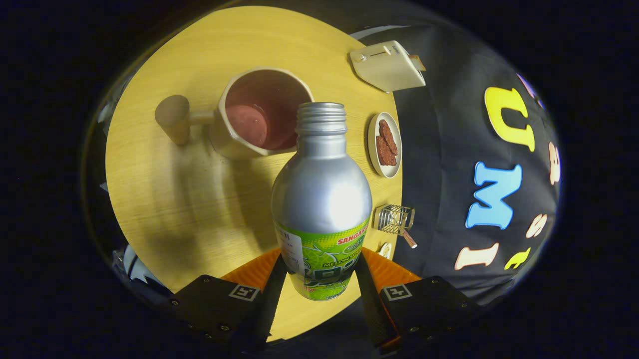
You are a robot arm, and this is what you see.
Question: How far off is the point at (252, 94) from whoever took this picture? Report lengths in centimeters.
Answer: 16cm

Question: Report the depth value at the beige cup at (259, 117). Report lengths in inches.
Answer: 8in

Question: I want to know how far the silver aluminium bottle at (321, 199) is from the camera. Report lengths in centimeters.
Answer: 8cm

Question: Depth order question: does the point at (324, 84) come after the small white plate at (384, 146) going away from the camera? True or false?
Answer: false

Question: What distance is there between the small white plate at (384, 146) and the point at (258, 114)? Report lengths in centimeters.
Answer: 35cm

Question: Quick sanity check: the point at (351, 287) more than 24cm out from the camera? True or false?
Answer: true

